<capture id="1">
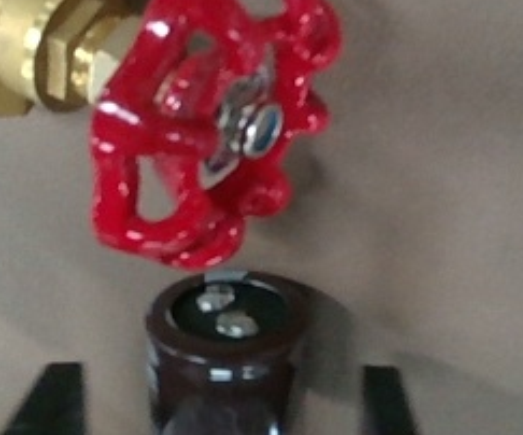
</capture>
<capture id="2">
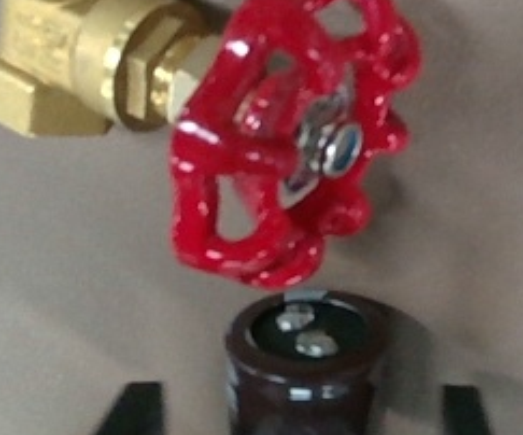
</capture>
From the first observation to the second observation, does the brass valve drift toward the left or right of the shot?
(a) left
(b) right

b

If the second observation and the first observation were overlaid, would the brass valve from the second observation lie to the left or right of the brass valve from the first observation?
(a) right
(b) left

a

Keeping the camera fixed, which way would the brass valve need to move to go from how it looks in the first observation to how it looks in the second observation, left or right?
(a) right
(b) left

a

